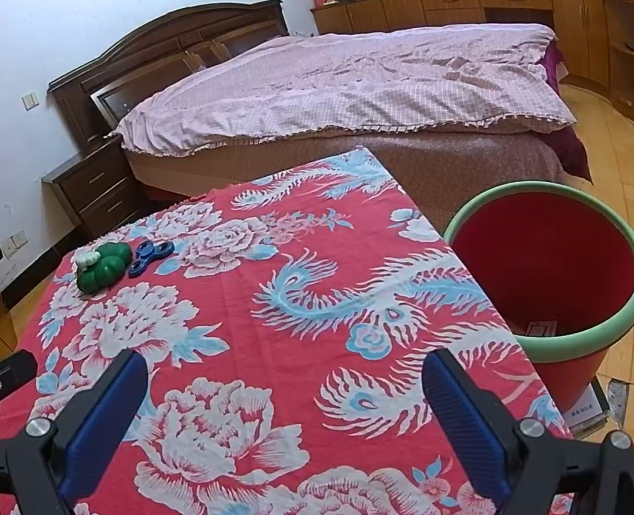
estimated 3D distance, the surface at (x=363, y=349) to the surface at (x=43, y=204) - 215 cm
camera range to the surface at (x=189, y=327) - 33 cm
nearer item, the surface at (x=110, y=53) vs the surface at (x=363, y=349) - The surface at (x=363, y=349)
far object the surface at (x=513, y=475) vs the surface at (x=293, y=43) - The surface at (x=293, y=43)
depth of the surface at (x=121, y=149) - 165 cm
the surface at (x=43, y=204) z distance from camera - 164 cm
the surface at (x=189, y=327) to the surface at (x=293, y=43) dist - 258 cm
